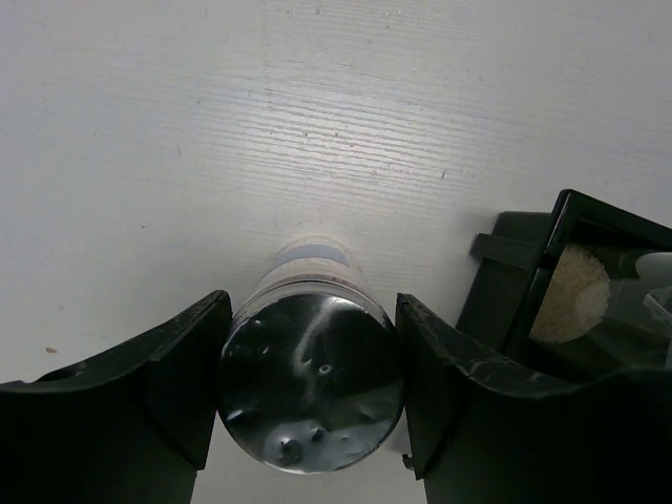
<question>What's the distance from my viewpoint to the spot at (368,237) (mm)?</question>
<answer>Approximately 265 millimeters.</answer>
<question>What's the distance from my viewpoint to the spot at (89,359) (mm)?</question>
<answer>Approximately 84 millimeters.</answer>
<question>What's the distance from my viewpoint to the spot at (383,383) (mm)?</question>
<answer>Approximately 117 millimeters.</answer>
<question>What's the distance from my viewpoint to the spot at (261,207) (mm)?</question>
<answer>Approximately 259 millimeters.</answer>
